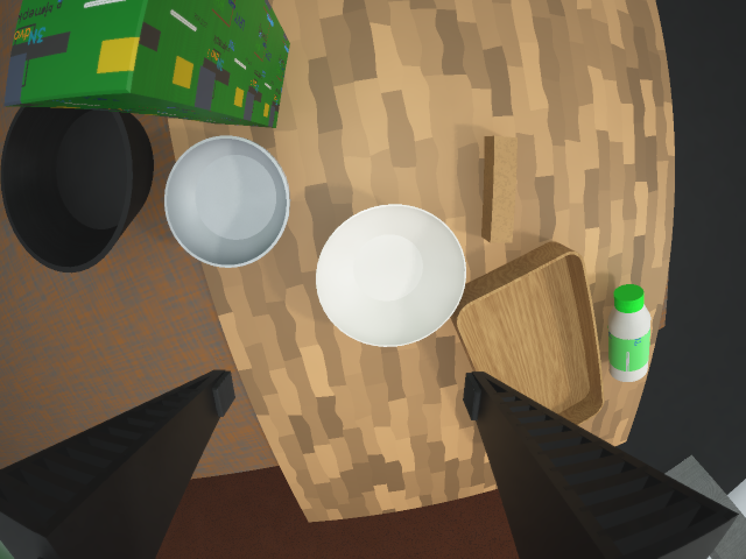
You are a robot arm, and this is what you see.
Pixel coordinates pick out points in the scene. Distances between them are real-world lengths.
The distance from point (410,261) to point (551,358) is 0.177 meters.
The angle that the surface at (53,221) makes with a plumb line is 16°.
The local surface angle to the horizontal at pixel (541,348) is 0°.
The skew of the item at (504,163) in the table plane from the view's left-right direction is 89°.
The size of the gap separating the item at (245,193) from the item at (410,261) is 0.028 meters.
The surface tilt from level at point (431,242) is 39°.
